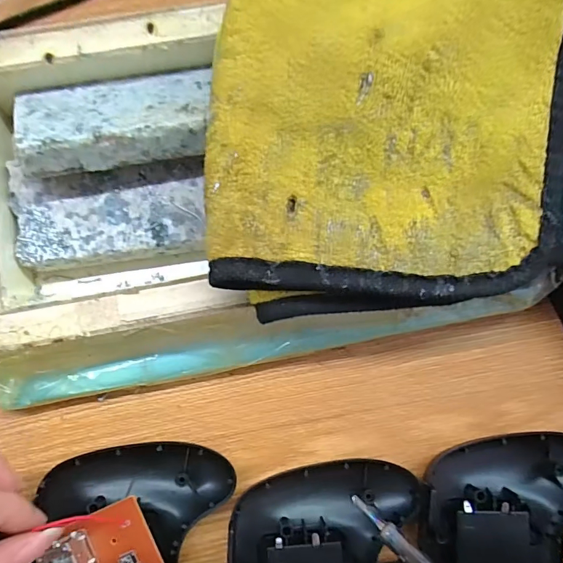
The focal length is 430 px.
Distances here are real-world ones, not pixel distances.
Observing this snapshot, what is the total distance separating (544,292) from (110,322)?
0.638ft

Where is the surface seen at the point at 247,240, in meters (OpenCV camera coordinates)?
(-0.013, -0.014, 0.157)

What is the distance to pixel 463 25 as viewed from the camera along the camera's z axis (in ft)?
0.592

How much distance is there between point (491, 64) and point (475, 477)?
0.591 ft

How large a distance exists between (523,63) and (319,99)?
8.4cm

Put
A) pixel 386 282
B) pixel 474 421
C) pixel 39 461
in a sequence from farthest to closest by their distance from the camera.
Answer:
1. pixel 474 421
2. pixel 39 461
3. pixel 386 282

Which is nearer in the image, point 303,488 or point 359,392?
point 303,488

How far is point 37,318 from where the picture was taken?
170 millimetres

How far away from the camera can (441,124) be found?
0.185 meters

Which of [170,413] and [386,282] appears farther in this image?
[170,413]

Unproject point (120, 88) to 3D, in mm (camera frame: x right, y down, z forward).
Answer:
(-74, -85, 204)

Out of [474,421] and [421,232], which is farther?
[474,421]

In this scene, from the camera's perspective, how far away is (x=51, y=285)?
202 mm

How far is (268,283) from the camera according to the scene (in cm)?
15.8

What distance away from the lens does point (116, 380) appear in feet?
0.628

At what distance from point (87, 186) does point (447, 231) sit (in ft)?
0.517

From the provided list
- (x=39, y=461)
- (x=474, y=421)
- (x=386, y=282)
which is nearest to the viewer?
(x=386, y=282)

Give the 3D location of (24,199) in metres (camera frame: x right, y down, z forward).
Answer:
(-0.118, -0.036, 0.195)

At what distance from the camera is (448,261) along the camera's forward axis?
0.569 ft

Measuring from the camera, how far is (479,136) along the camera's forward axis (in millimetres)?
185

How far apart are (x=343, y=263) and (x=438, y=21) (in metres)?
0.094

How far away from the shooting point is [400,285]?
0.168 metres
